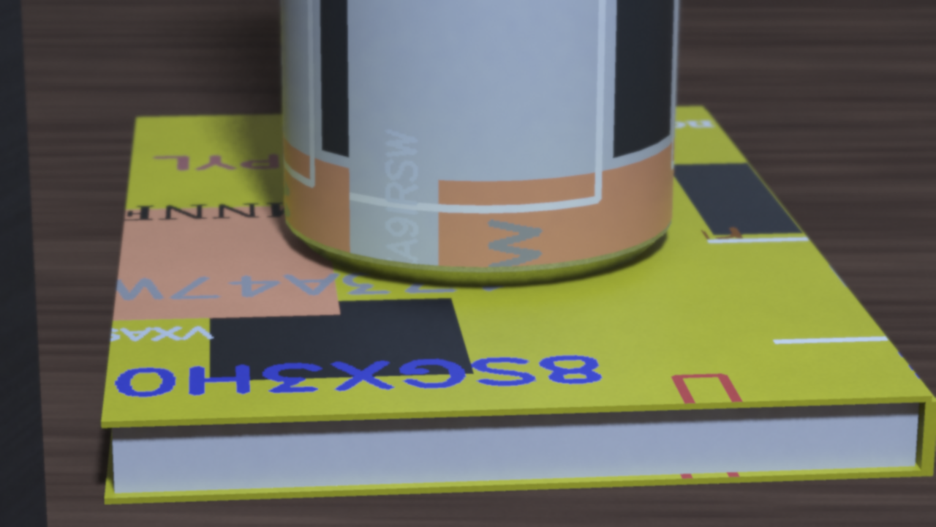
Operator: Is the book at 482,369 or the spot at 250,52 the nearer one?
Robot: book at 482,369
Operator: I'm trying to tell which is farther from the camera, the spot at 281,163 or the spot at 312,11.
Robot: spot at 281,163
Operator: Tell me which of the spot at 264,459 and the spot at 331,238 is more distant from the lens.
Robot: spot at 331,238
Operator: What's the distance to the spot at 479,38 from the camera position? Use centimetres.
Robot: 42.4
